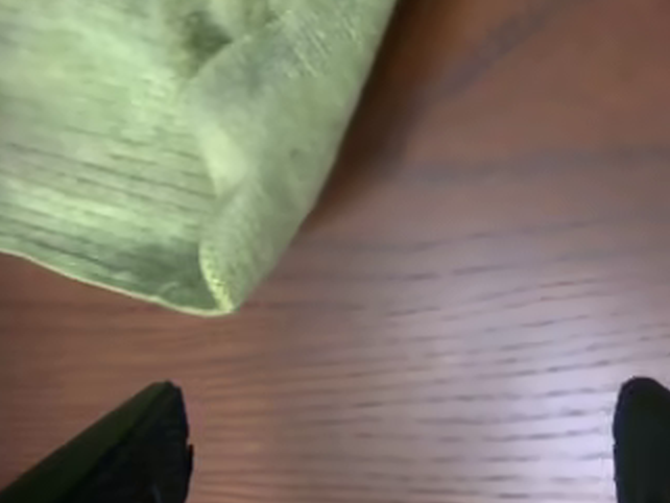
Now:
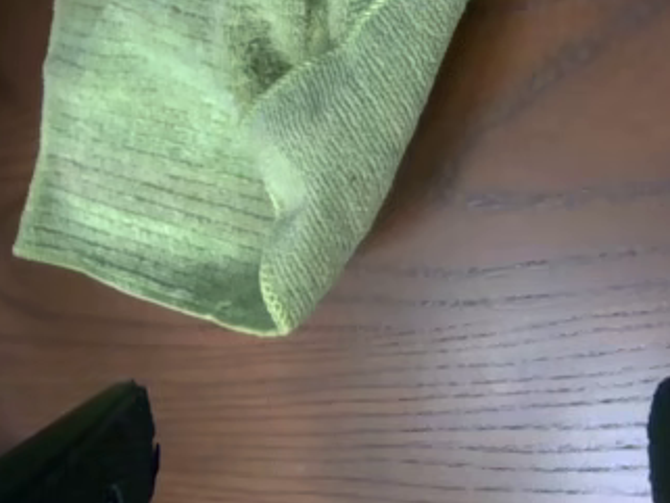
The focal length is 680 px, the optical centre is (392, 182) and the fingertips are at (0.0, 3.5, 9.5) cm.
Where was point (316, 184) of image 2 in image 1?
[257, 160]
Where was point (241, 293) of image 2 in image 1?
[187, 273]
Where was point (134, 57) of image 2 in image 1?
[70, 33]
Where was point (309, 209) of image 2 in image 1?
[250, 186]
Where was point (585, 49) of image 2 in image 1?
[527, 20]
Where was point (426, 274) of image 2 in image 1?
[372, 249]
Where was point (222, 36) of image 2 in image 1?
[158, 10]
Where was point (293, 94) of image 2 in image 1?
[231, 69]
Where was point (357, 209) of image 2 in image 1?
[300, 185]
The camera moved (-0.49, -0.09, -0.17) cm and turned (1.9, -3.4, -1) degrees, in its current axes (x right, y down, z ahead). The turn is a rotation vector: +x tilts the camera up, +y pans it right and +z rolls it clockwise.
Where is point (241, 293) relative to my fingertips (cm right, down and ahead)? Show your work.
Same point in image 1: (187, 273)
Lens distortion: small
Without the rotation = (187, 273) rotated by (-1.9, 3.4, 1) degrees = (228, 291)
Disparity in x = 228 - 241 = -13 px
Pixels from centre = 228 - 392 = -164 px
Depth = (focal length · move right - pixels from centre · move ahead) / disparity = (680 · (-0.49) - (-164) · (-0.17)) / (-13) = (-333.2 - 27.88) / (-13) = -361.08 / (-13) = 27.8 cm
Right of the camera = (x - centre x) · depth / focal length = (241 - 392) · 27.8 / 680 = -6.2 cm
Down from the camera = (y - centre y) · depth / focal length = (293 - 182) · 27.8 / 680 = 4.5 cm
Offset = (right, down, depth) - fingertips = (-6.2, 4.5, 27.8) - (0.0, 3.5, 9.5) = (-6.2, 1.0, 18.3) cm
Would the fingertips close on that exact spot? no
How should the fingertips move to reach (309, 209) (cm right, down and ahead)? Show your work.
Same point in image 1: (250, 186)
Lens distortion: small
Without the rotation = (250, 186) rotated by (-1.9, 3.4, 1) degrees = (291, 206)
Disparity in x = 291 - 309 = -18 px
Pixels from centre = 291 - 392 = -101 px
Depth = (focal length · move right - pixels from centre · move ahead) / disparity = (680 · (-0.49) - (-101) · (-0.17)) / (-18) = (-333.2 - 17.17) / (-18) = -350.37 / (-18) = 19.5 cm
Right of the camera = (x - centre x) · depth / focal length = (309 - 392) · 19.5 / 680 = -2.4 cm
Down from the camera = (y - centre y) · depth / focal length = (209 - 182) · 19.5 / 680 = 0.8 cm
Offset = (right, down, depth) - fingertips = (-2.4, 0.8, 19.5) - (0.0, 3.5, 9.5) = (-2.4, -2.7, 10.0) cm
Would the fingertips close on that exact spot? no
